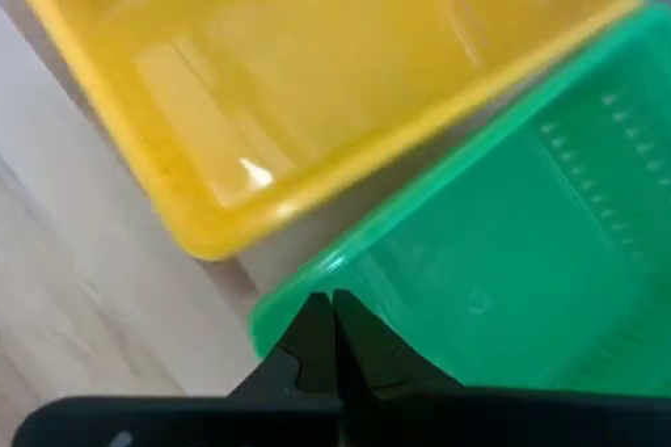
tcp to the green basket located at x=511, y=236 along the approach axis, how far 11.2 centimeters.
Which direction and how far sideways to align the fingertips with the green basket located at x=511, y=236? Right by 10.9 centimeters.
my fingertips and the yellow basket located at x=290, y=106: how far apart? 13.5 centimeters.
